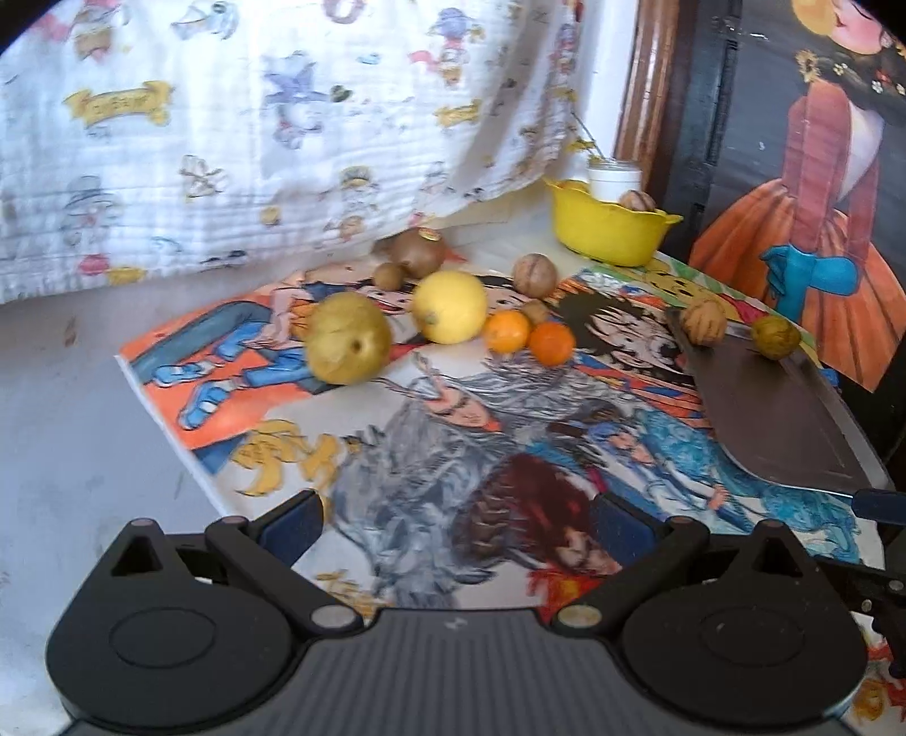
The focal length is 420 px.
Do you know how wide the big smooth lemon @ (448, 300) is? Just about 5.3 centimeters.
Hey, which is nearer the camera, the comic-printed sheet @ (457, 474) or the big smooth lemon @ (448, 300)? The comic-printed sheet.
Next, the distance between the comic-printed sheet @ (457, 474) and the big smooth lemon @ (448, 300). Just about 13.1 centimeters.
